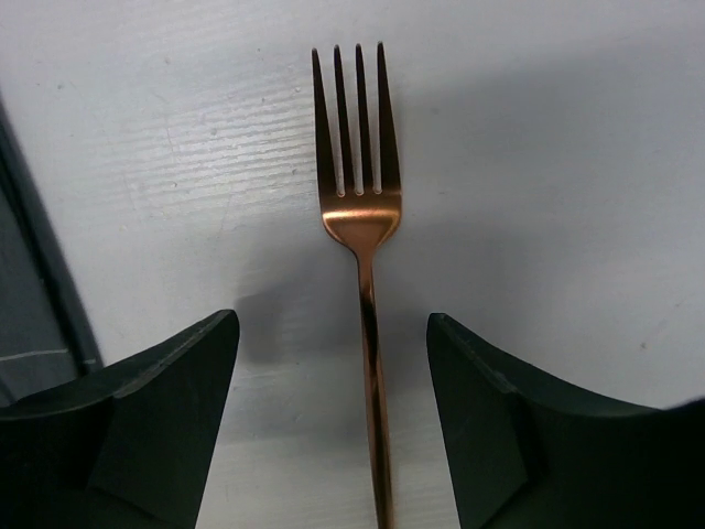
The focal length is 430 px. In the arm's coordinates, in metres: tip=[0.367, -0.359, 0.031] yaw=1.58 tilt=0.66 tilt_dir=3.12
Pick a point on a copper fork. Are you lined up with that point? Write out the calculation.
Copper fork: at (360, 220)
Spot straight below the gripper: (332, 317)
Error right in the picture ≈ 0.009 m
Error up in the picture ≈ 0.035 m
Picture right, in the arm's axes = (cos(yaw), sin(yaw)) = (cos(1.58), sin(1.58)) = (-0.009, 1.000)
Picture up, in the arm's axes = (-sin(yaw), cos(yaw)) = (-1.000, -0.009)
Move = error right × picture right + error up × picture up = 0.009 × (-0.009, 1.000) + 0.035 × (-1.000, -0.009) = (-0.035, 0.009) m
New position = tip + move = (0.367, -0.359) + (-0.035, 0.009) = (0.332, -0.350) m
Distance to move = √((-0.035)² + 0.009²) = 0.036 m
Lined up (within 0.02 m)? 0.036 ≥ 0.02, so no
